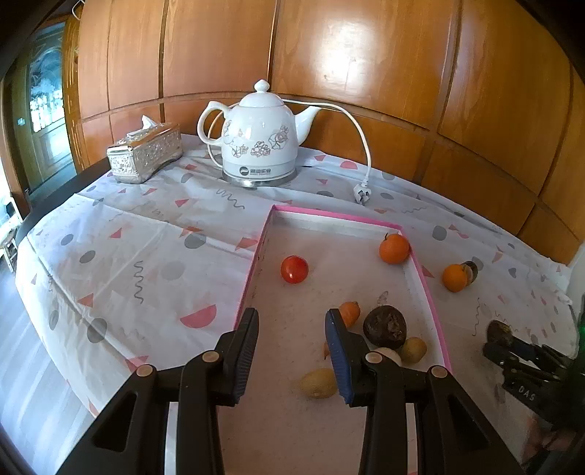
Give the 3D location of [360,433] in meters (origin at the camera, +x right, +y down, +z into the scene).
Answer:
(0.055, 0.142, 0.129)

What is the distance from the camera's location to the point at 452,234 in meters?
0.332

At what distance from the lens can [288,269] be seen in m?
0.224

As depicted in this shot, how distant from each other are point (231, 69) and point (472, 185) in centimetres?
65.7

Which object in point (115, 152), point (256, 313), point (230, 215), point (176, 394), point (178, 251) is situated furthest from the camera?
point (115, 152)

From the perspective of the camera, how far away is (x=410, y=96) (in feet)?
1.101

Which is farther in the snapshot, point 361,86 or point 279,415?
point 361,86

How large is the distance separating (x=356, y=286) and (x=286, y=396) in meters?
0.141

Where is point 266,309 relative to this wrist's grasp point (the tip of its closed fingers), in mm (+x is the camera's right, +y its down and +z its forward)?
(-23, 19, 80)

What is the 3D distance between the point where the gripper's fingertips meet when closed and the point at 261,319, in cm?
8.0

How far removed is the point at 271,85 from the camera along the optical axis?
1.366 ft

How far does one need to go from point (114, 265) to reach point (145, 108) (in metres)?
0.650

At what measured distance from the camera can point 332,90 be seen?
38.7cm

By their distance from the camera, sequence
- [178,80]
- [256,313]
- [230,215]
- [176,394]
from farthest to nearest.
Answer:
[178,80] > [230,215] > [256,313] > [176,394]

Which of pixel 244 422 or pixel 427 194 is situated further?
pixel 427 194

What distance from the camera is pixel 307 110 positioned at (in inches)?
13.85

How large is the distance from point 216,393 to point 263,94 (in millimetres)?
423

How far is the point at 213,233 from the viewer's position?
11.36 inches

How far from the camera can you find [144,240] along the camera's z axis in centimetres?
26.8

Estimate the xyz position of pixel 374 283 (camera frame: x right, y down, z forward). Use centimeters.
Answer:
(9.8, 3.5, 24.8)

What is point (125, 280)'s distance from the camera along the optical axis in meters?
0.215

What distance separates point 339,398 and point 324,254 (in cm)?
16.9

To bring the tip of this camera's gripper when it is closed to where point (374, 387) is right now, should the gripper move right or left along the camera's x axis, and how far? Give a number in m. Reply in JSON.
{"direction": "right", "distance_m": 0.029}

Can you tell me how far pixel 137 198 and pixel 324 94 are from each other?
1.461ft

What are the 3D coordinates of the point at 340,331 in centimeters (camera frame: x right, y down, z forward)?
(2.2, 3.5, 9.3)

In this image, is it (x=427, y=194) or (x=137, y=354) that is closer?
(x=137, y=354)

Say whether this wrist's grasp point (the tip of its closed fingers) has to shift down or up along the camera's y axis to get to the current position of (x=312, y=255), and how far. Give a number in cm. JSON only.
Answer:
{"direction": "up", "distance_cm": 3.2}
